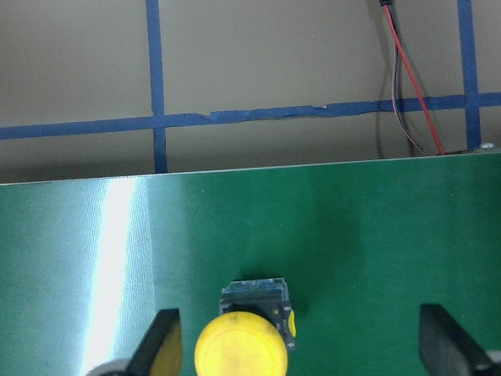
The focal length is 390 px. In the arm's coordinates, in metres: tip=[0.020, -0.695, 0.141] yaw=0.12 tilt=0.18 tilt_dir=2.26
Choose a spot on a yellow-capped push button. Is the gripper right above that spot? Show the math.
Yellow-capped push button: pixel (239, 344)
Going straight down, the gripper lands at: (301, 281)
Error right in the image ≈ -0.027 m
Error up in the image ≈ -0.018 m
Image right, in the arm's axes = (cos(yaw), sin(yaw)) = (cos(0.12), sin(0.12)) = (0.993, 0.120)
Image up, in the arm's axes = (-sin(yaw), cos(yaw)) = (-0.120, 0.993)
Move = error right × image right + error up × image up = -0.027 × (0.993, 0.120) + (-0.018) × (-0.120, 0.993) = (-0.025, -0.021) m
Target = tip + move = (0.020, -0.695) + (-0.025, -0.021) = (-0.005, -0.716) m
Distance to move = √((-0.025)² + (-0.021)²) = 0.033 m
Lined up (within 0.02 m)? 0.033 ≥ 0.02, so no
